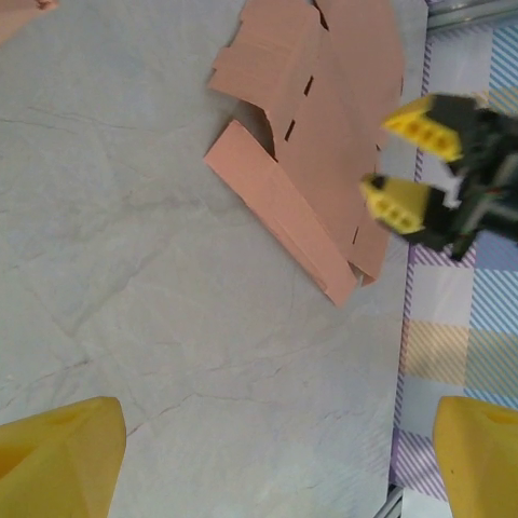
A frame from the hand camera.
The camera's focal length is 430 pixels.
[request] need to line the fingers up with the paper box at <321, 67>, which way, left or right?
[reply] right
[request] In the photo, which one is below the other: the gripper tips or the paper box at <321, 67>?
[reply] the gripper tips
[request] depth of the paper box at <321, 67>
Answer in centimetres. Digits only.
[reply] 34
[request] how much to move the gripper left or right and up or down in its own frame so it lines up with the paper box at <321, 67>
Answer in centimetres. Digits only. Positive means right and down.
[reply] [4, -6]
